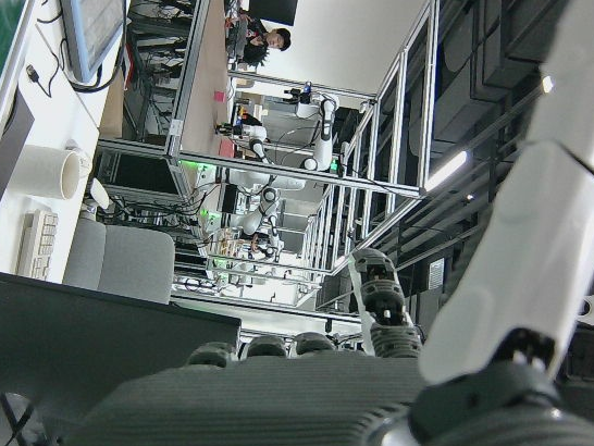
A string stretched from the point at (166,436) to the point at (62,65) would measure 102 cm.
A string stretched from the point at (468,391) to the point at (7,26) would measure 27 cm.
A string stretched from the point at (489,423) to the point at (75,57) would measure 106 cm.
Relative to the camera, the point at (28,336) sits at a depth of 50 cm.
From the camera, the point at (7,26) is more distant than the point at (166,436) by 17 cm.
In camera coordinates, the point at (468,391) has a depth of 7 cm.
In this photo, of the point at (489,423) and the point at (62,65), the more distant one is the point at (62,65).
